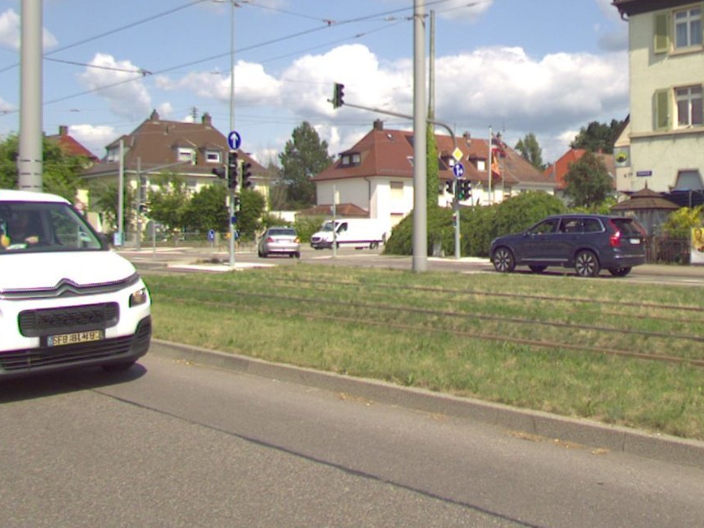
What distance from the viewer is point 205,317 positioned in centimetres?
1122

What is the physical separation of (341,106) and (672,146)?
12.9 m

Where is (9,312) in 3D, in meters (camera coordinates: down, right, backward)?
(0.39, -2.91, -7.55)

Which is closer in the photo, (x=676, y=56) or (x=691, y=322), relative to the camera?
(x=691, y=322)

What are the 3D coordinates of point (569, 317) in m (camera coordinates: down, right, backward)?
(0.74, 3.01, -10.94)

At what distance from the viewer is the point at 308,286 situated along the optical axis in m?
17.9

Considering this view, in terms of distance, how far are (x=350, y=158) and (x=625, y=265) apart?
189 feet

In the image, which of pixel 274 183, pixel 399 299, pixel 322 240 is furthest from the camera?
pixel 274 183

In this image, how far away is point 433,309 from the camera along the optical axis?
12.2 metres

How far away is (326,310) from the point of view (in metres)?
12.5

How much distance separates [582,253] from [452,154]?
36.0 feet

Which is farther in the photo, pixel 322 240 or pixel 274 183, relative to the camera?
pixel 274 183

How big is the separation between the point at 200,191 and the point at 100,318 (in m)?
66.7

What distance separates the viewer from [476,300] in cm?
1399

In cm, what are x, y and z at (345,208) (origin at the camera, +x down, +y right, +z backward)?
(-501, -41, -7562)

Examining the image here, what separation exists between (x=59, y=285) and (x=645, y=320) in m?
6.88

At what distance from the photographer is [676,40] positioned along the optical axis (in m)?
30.0

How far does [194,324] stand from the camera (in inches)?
410

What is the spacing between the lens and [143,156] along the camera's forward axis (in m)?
71.7

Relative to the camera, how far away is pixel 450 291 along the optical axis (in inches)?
616

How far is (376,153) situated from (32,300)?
69.4 metres

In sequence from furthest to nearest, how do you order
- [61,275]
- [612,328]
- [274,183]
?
[274,183] → [612,328] → [61,275]

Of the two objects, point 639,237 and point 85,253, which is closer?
point 85,253
